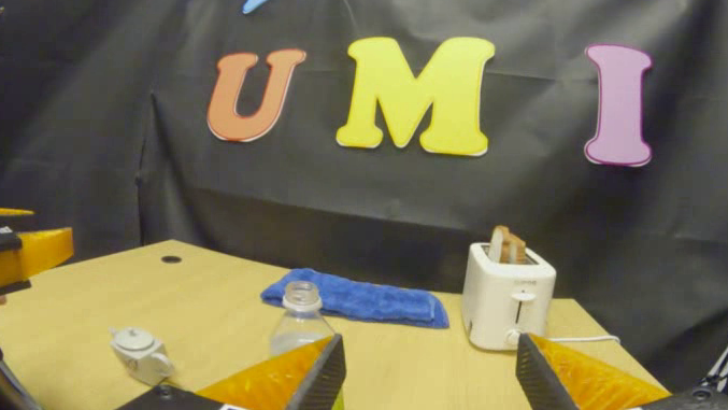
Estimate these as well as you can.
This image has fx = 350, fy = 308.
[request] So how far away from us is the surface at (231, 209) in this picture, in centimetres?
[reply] 95.2 cm
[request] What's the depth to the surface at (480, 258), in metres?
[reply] 0.532 m
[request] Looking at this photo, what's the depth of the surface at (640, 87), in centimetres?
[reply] 48.3 cm
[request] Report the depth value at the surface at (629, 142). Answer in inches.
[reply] 19.9 in
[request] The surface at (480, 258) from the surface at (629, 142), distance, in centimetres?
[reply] 39.6 cm
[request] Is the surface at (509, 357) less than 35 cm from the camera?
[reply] no
